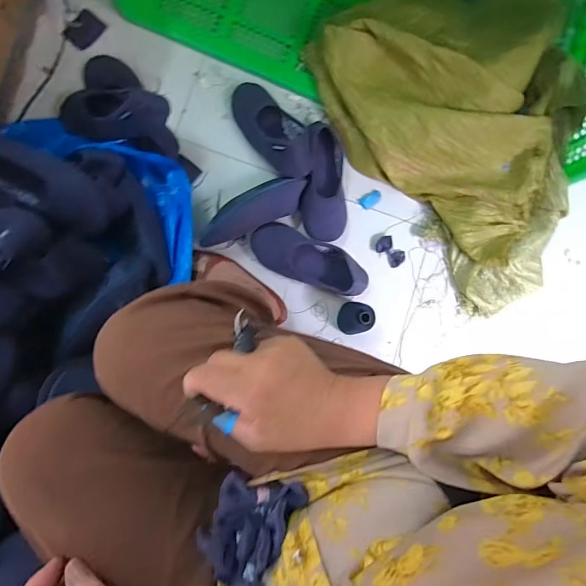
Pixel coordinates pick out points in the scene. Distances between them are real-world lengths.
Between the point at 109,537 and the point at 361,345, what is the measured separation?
60.5cm

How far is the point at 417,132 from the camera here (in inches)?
30.24

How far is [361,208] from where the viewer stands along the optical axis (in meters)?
0.863

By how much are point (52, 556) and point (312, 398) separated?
9.46 inches

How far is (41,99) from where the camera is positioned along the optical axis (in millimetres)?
809

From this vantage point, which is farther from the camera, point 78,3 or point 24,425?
point 78,3

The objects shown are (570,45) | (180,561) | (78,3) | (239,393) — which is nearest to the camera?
(239,393)

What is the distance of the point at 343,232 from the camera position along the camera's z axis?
858mm

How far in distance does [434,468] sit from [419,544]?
0.077 metres

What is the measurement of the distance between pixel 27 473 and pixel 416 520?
0.315 m

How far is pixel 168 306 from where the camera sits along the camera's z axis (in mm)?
364

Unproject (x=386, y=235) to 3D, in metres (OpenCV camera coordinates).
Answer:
(0.210, -0.129, 0.864)

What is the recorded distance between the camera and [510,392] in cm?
27.6

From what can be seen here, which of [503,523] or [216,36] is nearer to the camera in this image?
[503,523]

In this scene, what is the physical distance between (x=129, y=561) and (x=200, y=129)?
30.78 inches

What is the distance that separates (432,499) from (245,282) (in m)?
0.553

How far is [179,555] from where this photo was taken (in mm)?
323

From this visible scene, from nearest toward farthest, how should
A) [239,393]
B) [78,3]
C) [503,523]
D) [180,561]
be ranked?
[503,523] → [239,393] → [180,561] → [78,3]

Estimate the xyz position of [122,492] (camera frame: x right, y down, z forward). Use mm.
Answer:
(-149, 174, 336)

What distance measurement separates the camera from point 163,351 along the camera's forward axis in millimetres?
333

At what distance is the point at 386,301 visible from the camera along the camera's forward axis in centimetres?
85.8

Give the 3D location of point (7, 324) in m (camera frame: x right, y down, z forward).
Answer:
(-0.445, 0.050, 0.600)

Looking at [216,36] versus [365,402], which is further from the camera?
[216,36]
